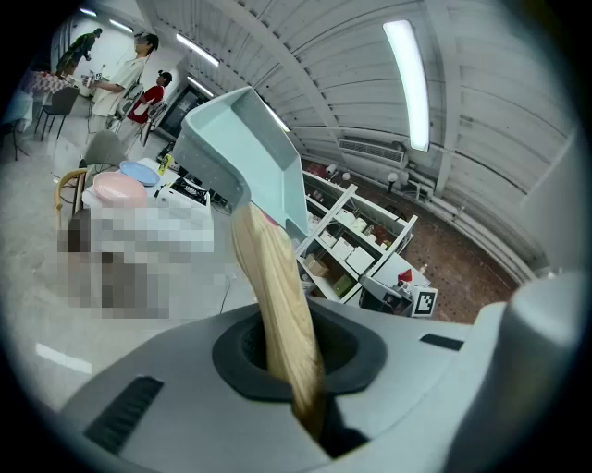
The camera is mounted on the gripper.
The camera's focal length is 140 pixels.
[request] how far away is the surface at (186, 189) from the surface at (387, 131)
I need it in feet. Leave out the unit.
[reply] 8.1
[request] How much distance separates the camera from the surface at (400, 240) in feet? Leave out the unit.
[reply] 4.4
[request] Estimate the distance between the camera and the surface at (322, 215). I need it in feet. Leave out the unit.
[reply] 9.3
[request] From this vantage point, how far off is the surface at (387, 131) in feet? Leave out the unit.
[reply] 5.0
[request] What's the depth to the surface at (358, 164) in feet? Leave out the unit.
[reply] 7.8
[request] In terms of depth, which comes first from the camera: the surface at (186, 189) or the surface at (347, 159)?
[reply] surface at (186, 189)
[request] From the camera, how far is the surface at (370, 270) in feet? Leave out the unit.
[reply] 4.7
